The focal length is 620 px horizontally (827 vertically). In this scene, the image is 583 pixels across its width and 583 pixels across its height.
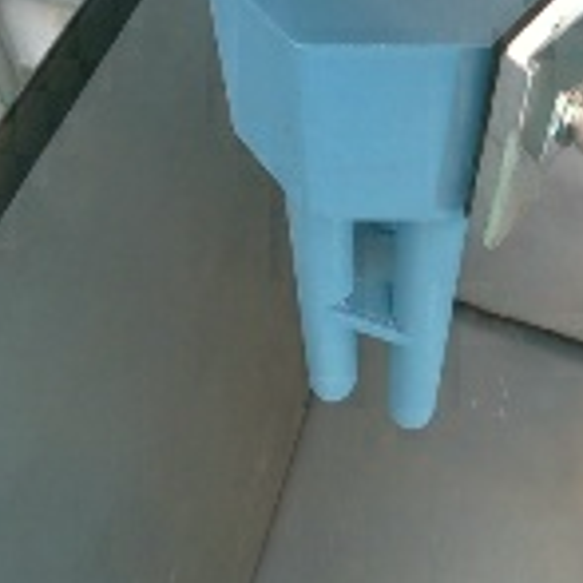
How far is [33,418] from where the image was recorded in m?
0.321

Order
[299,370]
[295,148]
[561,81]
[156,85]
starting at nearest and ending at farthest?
[561,81]
[295,148]
[156,85]
[299,370]

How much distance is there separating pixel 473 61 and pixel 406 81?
0.013 meters

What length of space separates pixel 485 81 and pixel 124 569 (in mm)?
293

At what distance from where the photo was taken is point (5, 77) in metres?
0.729

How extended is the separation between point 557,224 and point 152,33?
290mm

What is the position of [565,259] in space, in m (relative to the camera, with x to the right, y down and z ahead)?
(0.195, -0.017, 0.426)

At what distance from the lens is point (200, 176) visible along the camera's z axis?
0.397 m

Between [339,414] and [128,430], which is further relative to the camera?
[339,414]

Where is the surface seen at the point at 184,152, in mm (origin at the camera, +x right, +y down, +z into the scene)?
(-66, -65, 391)

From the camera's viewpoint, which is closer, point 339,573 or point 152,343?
point 152,343

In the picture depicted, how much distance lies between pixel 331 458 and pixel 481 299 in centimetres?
14.0

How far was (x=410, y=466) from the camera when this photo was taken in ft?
1.369

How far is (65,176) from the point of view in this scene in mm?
342

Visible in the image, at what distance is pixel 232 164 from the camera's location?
16.28 inches

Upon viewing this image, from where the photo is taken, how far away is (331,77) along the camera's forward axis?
11.9 centimetres

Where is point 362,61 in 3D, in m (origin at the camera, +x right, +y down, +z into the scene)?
(0.014, -0.033, 0.116)

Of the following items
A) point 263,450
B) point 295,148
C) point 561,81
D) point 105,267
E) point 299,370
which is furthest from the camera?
point 299,370

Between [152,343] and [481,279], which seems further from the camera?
[481,279]

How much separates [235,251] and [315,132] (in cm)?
28.4

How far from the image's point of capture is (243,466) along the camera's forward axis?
0.396 metres

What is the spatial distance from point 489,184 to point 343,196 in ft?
0.114

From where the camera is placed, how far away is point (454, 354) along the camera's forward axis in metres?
0.446
